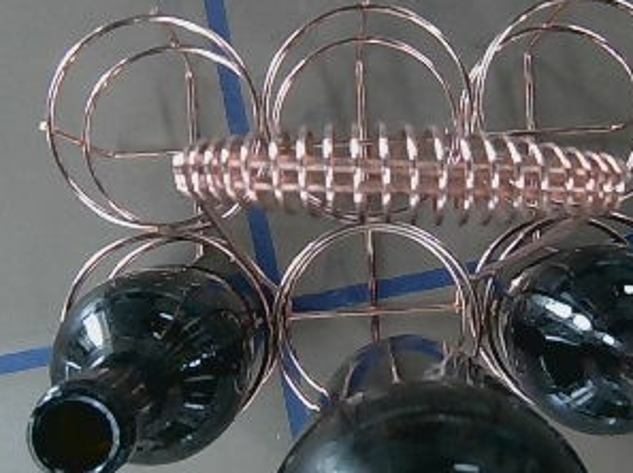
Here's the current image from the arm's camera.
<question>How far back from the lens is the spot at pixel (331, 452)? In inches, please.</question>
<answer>8 in</answer>
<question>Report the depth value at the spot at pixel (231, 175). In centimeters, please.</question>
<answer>20 cm</answer>
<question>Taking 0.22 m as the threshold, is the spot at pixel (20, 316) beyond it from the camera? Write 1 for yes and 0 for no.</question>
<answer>1</answer>
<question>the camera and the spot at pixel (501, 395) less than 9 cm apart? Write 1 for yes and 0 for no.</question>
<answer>0</answer>
